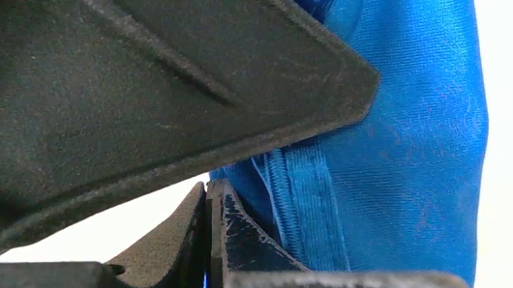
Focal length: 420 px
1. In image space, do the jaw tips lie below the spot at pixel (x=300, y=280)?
no
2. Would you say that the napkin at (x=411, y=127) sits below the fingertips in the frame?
no
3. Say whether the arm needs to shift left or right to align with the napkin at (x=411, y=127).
right
